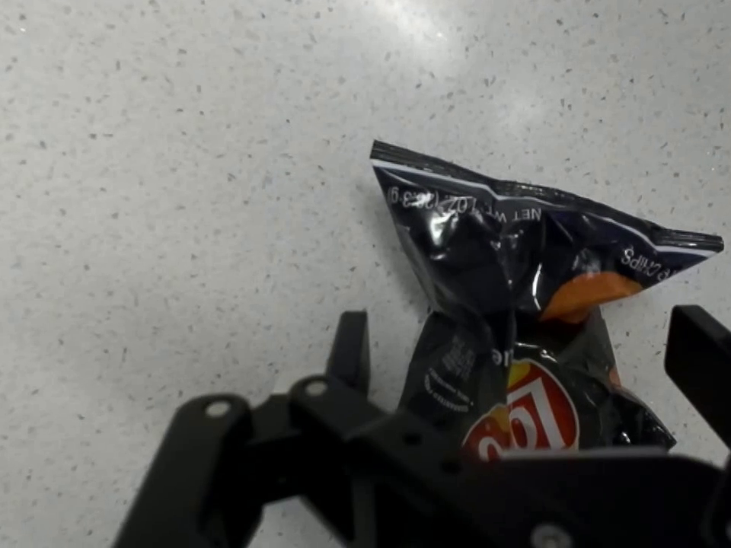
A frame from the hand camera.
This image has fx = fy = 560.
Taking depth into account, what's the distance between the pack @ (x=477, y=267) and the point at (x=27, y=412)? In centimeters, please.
Approx. 20.8cm.
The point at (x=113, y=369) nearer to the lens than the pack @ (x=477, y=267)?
No.
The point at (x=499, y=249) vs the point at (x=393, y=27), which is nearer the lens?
The point at (x=499, y=249).
